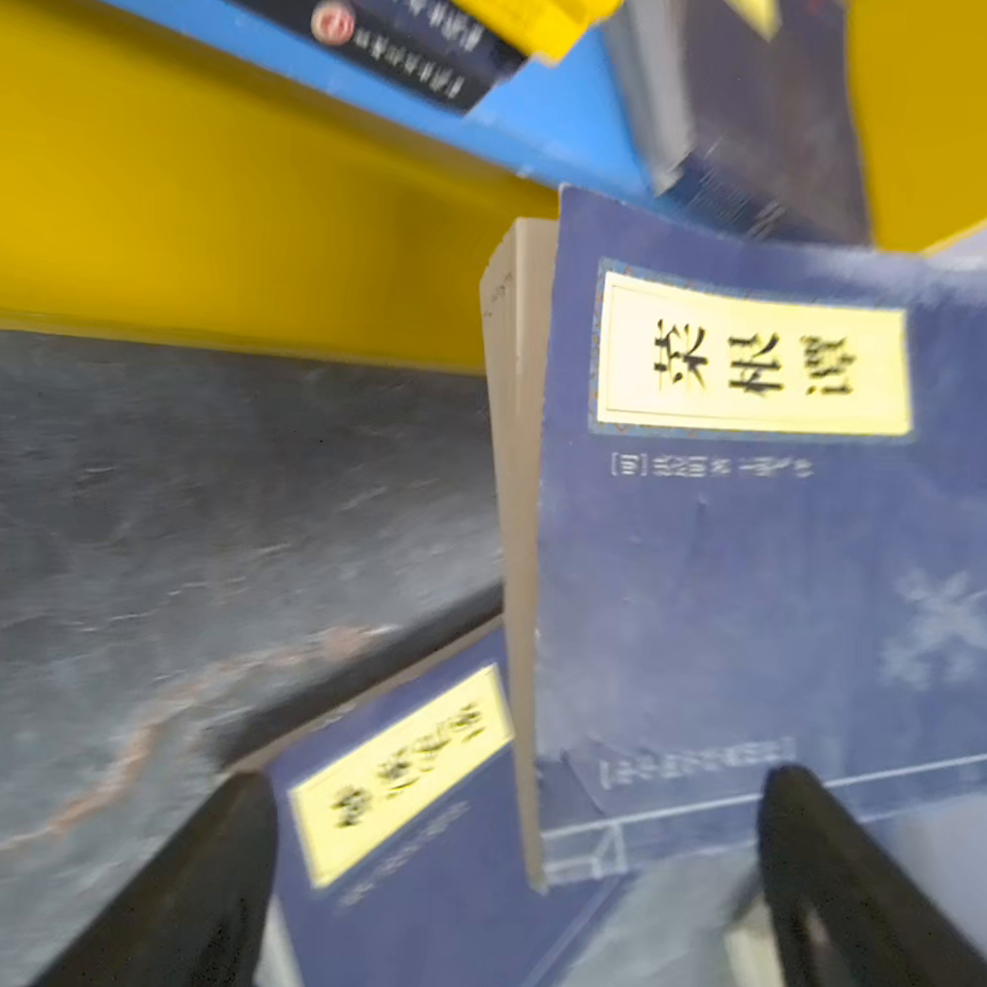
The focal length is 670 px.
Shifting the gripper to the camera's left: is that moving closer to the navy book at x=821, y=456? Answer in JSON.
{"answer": "no"}
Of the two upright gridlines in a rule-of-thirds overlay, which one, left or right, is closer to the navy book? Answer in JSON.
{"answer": "right"}
